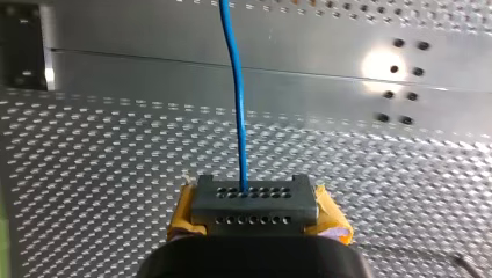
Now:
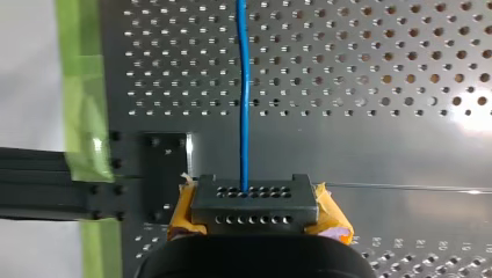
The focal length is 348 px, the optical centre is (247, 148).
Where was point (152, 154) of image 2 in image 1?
[9, 23]
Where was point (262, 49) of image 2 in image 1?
out of view
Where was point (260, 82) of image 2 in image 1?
out of view
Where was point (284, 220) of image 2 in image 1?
moved
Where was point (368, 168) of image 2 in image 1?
[197, 47]
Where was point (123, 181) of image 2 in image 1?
out of view
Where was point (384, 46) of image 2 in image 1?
out of view
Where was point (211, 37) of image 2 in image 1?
out of view
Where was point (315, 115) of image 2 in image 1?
out of view
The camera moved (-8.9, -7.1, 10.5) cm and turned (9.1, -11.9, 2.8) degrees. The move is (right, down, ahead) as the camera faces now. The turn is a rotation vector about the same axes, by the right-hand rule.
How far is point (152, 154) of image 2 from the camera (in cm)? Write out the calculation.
Same point in image 1: (9, 23)
Lens distortion: small
With the camera's turn undone = (9, 23) rotated by (-9.1, 11.9, -2.8) degrees = (106, 101)
Shift in y = 101 − 154 = -53 px
Pixels from centre = 101 − 148 = -47 px
Depth = (focal length × move down − pixels from centre × move ahead) ÷ shift = (348 × (-7.1) − (-47) × 10.5) ÷ (-53) = (-2470.8 − (-493.5)) ÷ (-53) = -1977.3 ÷ (-53) = 37.3 cm
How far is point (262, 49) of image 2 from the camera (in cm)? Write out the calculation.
Same point in image 1: out of view, so can't triangulate
Depth by eye ≈ 33.5 cm
